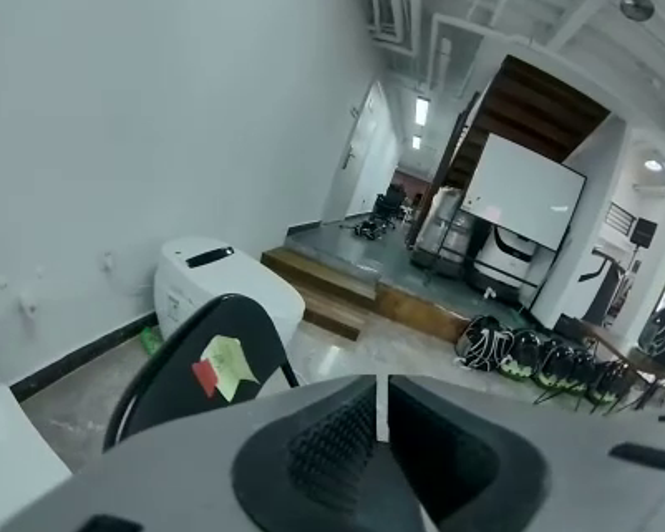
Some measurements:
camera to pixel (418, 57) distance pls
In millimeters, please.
2264mm
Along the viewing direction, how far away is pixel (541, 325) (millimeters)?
2022mm
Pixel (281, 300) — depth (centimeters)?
108.2cm
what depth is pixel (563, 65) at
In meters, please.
1.199m
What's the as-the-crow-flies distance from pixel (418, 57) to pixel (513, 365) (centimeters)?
341.3cm
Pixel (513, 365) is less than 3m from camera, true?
yes
